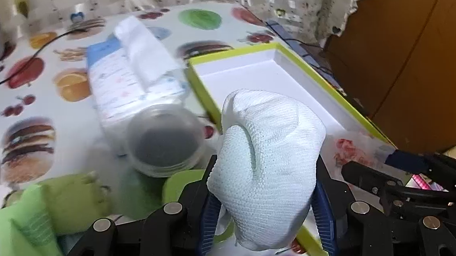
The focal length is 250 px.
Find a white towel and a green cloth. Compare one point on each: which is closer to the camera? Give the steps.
White towel: at (263, 172), depth ≈ 9.0 cm
Green cloth: at (76, 199), depth ≈ 13.2 cm
Comparison: 9.0 < 13.2
Closer to the camera: white towel
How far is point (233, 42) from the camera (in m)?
0.425
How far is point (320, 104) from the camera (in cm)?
34.1
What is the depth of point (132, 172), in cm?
21.1
